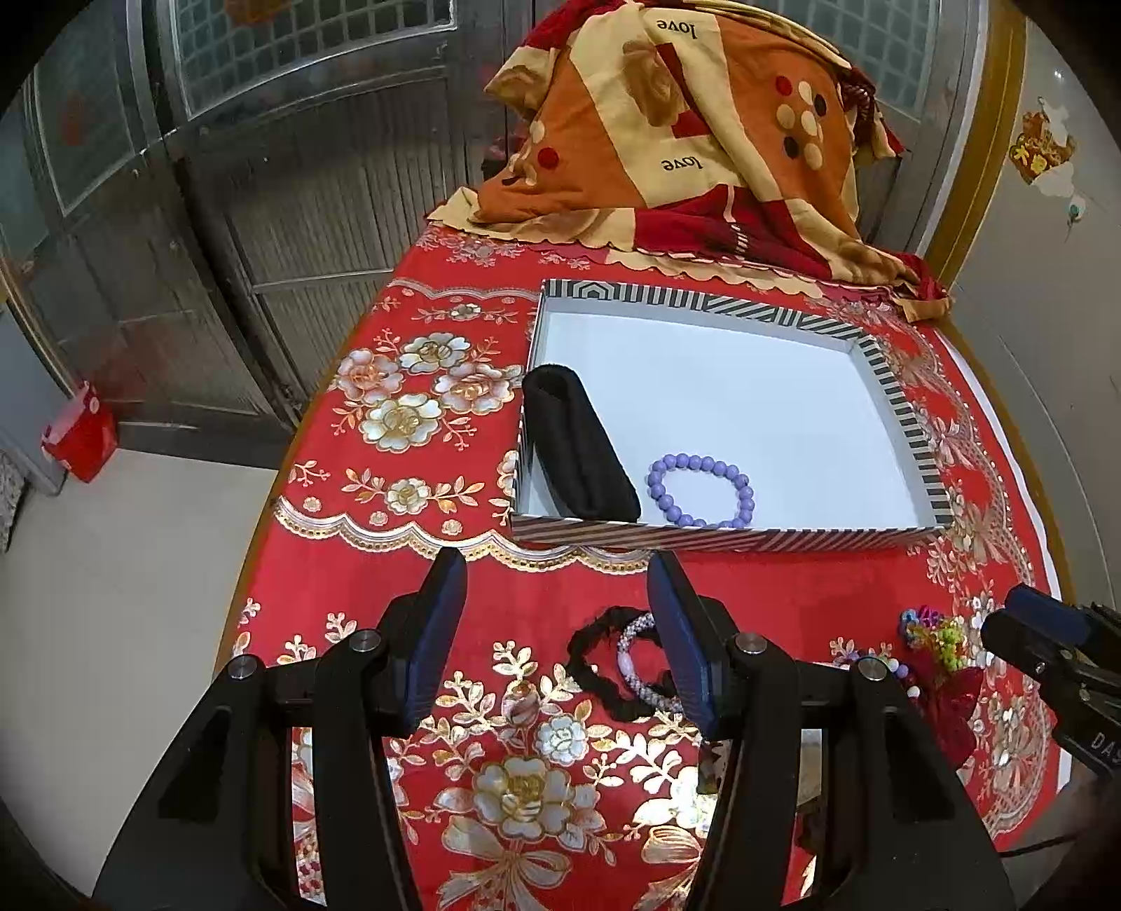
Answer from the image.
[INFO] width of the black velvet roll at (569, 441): 0.041 m
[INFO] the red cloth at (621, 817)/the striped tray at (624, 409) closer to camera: the red cloth
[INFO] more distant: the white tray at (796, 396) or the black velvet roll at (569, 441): the white tray
